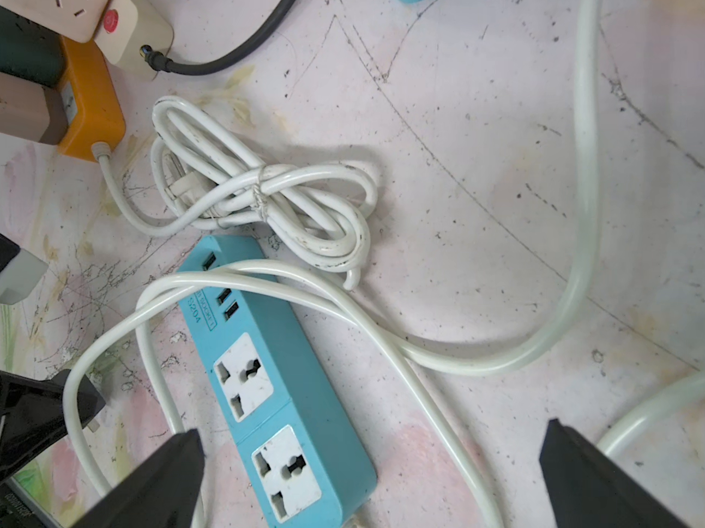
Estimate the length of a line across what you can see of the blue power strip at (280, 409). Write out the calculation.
Real size ≈ 5.8 cm
Edges: (230, 430), (332, 388)
Size in pixels = √((332 − 230)² + (430 − 388)²) = 110 px
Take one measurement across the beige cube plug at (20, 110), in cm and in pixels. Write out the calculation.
Real size ≈ 4.2 cm
Edges: (14, 135), (29, 81)
Size in pixels = √((29 − 14)² + (135 − 81)²) = 56 px
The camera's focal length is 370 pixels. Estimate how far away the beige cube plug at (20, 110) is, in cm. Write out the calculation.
Depth = focal length × real size / size in pixels = 370 × 4.2 / 56 = 27.8 cm
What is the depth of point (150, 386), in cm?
28.2
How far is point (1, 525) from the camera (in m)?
0.340
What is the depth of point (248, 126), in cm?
24.9
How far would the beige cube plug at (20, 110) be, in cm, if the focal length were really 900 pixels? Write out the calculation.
Depth = focal length × real size / size in pixels = 900 × 4.2 / 56 = 67.5 cm
